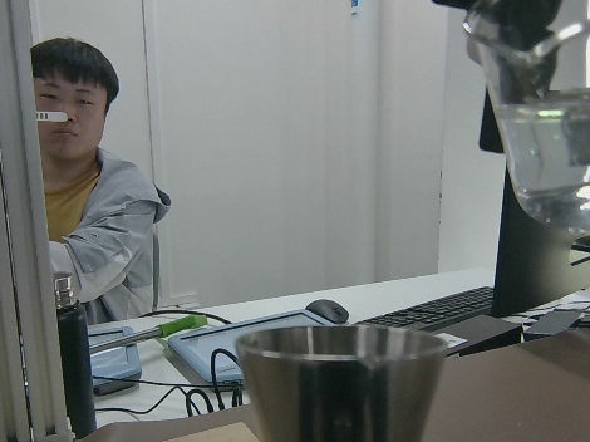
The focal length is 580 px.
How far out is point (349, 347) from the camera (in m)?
0.152

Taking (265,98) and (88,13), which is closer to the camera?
(88,13)

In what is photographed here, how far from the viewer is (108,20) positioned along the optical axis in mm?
2324

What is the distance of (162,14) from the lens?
95.10 inches

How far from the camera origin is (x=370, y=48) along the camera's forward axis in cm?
246.7

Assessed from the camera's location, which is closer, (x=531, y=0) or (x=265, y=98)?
(x=531, y=0)

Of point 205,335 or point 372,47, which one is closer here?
point 205,335

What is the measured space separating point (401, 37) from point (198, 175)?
3.335ft

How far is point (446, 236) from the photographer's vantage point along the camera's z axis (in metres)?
2.319

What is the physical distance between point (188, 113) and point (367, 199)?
856mm

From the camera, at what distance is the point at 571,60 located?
5.92 inches

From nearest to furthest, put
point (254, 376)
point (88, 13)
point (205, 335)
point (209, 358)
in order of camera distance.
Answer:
point (254, 376)
point (209, 358)
point (205, 335)
point (88, 13)

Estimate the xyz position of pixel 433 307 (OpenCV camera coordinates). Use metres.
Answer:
(0.296, 0.184, 1.239)

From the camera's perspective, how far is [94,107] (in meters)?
1.264

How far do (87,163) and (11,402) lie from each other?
2.849ft

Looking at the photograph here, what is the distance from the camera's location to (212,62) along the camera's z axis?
99.62 inches

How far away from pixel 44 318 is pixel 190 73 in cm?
211.8

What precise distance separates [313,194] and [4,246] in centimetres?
235.5

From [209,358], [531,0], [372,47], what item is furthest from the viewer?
[372,47]

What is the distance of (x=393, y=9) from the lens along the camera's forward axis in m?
2.415

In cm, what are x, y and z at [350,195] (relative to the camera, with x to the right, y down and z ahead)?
(25.5, -11.7, 268.1)

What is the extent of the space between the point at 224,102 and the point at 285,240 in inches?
27.42

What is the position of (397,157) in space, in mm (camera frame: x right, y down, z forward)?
(429, -265, 2471)
